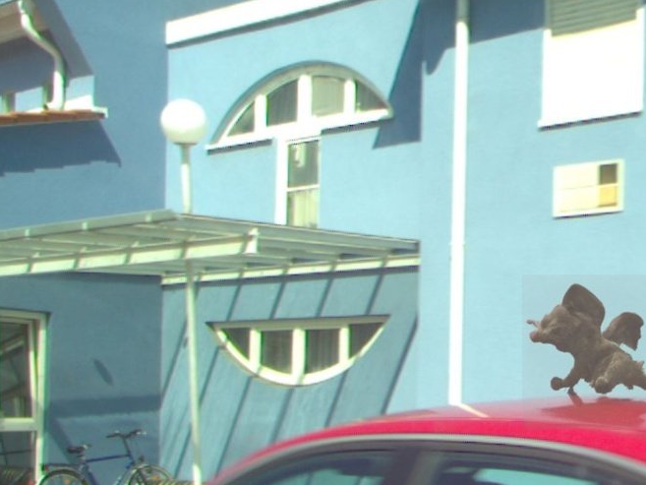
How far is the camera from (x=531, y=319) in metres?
8.40

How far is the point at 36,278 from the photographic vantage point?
1146cm

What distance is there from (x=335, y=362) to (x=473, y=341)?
8.76 feet

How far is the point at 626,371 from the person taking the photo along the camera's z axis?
787cm

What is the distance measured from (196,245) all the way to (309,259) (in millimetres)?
2200

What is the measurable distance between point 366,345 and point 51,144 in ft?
13.4

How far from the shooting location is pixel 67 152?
11892 millimetres

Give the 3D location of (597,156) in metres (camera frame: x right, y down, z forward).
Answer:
(2.33, -0.73, 8.14)

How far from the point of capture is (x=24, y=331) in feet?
44.3

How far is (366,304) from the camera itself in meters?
10.4

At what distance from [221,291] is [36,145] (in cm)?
239

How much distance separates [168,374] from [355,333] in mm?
2687

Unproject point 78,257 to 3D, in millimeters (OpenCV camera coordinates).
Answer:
(-2096, 169, 9391)

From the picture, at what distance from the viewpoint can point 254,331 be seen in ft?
38.1

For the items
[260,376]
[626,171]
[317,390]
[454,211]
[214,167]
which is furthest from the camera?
[214,167]

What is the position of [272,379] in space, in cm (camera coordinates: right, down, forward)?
(-54, 150, 1135)

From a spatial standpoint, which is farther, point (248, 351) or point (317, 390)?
point (248, 351)

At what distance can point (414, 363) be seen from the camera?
32.3 feet

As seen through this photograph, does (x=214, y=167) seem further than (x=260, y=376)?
Yes

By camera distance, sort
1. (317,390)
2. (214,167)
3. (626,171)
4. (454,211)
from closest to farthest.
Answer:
(626,171) → (454,211) → (317,390) → (214,167)

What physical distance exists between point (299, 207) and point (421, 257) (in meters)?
2.38

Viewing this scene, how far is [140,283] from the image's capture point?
40.8ft

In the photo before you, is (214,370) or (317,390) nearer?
(317,390)
